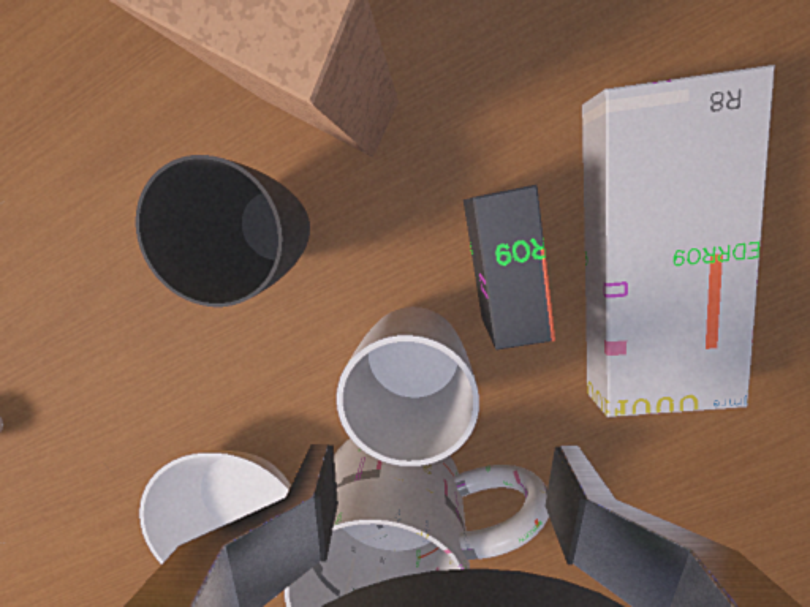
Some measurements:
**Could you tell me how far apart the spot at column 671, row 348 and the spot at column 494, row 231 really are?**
About 0.094 meters

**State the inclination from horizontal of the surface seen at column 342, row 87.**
About 90 degrees

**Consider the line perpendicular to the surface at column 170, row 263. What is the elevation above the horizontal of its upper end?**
About 2 degrees

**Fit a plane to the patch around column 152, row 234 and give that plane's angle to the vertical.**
About 1 degree

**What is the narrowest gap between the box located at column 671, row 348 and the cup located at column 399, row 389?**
About 0.058 meters

